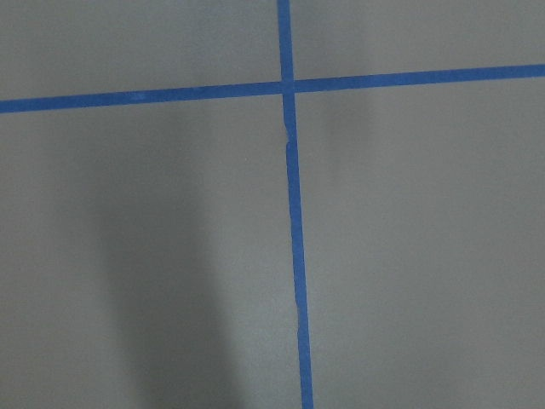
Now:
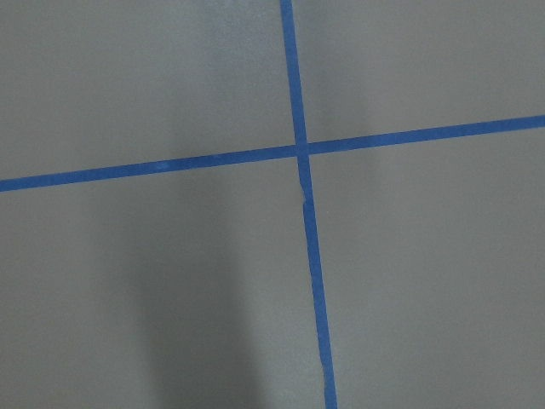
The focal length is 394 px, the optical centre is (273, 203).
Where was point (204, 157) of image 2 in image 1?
[184, 89]
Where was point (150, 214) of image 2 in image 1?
[125, 147]
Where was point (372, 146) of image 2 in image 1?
[361, 87]
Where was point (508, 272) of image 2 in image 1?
[486, 222]
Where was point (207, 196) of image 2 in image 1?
[186, 131]
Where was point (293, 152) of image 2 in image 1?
[278, 89]
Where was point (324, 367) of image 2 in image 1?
[299, 308]
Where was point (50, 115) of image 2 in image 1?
[15, 33]
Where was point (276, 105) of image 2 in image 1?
[262, 36]
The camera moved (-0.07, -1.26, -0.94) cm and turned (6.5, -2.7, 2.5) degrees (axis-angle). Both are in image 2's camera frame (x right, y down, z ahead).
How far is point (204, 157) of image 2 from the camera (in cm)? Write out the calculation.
Match in image 1: (184, 89)
Lens distortion: small
Corrected for the turn = (184, 89) rotated by (-6.5, 2.7, -2.5) degrees = (202, 140)
Disparity in y = 140 − 157 = -17 px
Pixels from centre = 140 − 203 = -63 px
Depth = (focal length × move down − pixels from centre × move ahead) / disparity = (394 × (-1.26) − (-63) × (-0.94)) / (-17) = (-496.44 − 59.22) / (-17) = -555.66 / (-17) = 32.7 cm
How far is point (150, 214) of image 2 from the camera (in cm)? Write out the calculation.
Match in image 1: (125, 147)
Lens distortion: small
Corrected for the turn = (125, 147) rotated by (-6.5, 2.7, -2.5) degrees = (146, 199)
Disparity in y = 199 − 214 = -15 px
Pixels from centre = 199 − 203 = -4 px
Depth = (focal length × move down − pixels from centre × move ahead) / disparity = (394 × (-1.26) − (-4) × (-0.94)) / (-15) = (-496.44 − 3.76) / (-15) = -500.2 / (-15) = 33.3 cm
